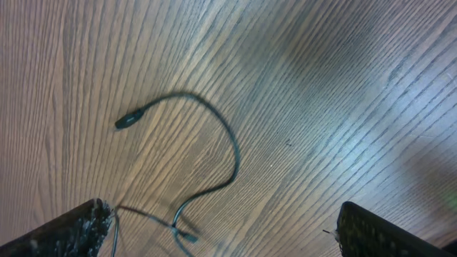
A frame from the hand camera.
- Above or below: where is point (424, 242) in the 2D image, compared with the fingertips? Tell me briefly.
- In the 2D image, point (424, 242) is below the fingertips.
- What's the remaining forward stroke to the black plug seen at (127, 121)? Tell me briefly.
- Looks like 17.9 cm.
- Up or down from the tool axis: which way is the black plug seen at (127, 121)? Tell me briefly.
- The gripper should go down.
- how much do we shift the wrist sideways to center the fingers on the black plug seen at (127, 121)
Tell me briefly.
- Estimate: 11.8 cm to the left.
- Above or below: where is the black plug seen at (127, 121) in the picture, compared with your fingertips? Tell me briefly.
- The black plug seen at (127, 121) appears above the fingertips in the picture.
